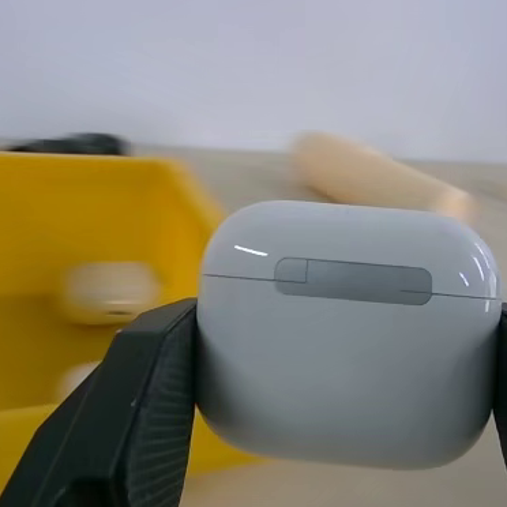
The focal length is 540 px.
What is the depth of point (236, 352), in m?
0.09
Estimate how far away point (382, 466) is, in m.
0.09
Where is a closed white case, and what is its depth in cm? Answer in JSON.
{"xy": [346, 352], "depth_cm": 8.7}
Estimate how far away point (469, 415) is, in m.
0.09
